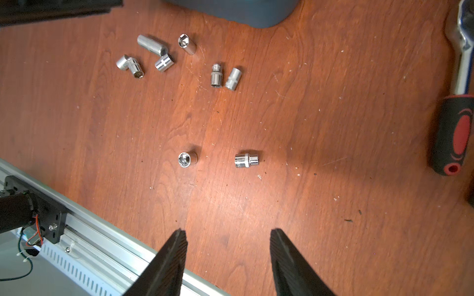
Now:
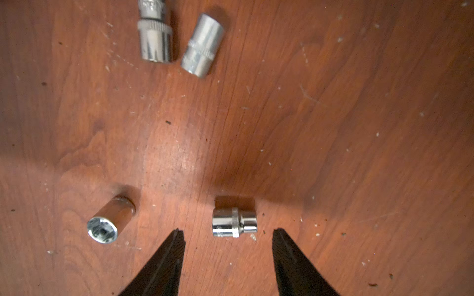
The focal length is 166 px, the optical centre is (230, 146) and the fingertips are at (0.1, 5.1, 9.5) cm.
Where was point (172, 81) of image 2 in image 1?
[221, 94]
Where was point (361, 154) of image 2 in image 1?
[313, 121]
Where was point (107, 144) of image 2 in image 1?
[190, 124]
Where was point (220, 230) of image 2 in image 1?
[238, 162]
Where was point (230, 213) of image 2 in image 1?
[243, 155]
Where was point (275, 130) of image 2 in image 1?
[266, 112]
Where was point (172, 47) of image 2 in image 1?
[222, 80]
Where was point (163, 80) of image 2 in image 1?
[217, 94]
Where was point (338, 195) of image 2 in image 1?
[306, 146]
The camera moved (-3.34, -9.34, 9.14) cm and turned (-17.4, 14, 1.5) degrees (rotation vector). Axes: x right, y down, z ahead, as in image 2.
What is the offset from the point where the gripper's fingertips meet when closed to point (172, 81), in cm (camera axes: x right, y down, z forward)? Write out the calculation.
Match in image 1: (221, 94)
Lens distortion: small, but non-square pixels can throw off triangulation
Depth ≈ 9.4 cm
Right of the camera ≈ -3.3 cm
Down from the camera ≈ -3.5 cm
From the fingertips = (right, down, depth) − fingertips = (-3.3, -3.5, 9.4) − (0.1, 5.1, 9.5) = (-3.4, -8.6, -0.1) cm
Is that point where the fingertips would close? no
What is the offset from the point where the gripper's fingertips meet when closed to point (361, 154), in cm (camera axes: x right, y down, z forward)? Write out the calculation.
Match in image 1: (313, 121)
Lens distortion: small
With the camera's turn undone = (313, 121) rotated by (17.4, -14, -1.5) degrees = (271, 68)
Disparity in x = 271 − 361 = -90 px
Pixels from centre = 271 − 230 = 41 px
Depth = (focal length × move right − pixels from centre × move ahead) ÷ disparity = (166 × (-3.34) − 41 × 9.14) ÷ (-90) = (-554.44 − 374.74) ÷ (-90) = -929.18 ÷ (-90) = 10.3 cm
Right of the camera = (x − centre x) × depth ÷ focal length = (361 − 230) × 10.3 ÷ 166 = 8.1 cm
Down from the camera = (y − centre y) × depth ÷ focal length = (154 − 146) × 10.3 ÷ 166 = 0.5 cm
From the fingertips = (right, down, depth) − fingertips = (8.1, 0.5, 10.3) − (0.1, 5.1, 9.5) = (8.0, -4.6, 0.8) cm
Is that point where the fingertips would close? no
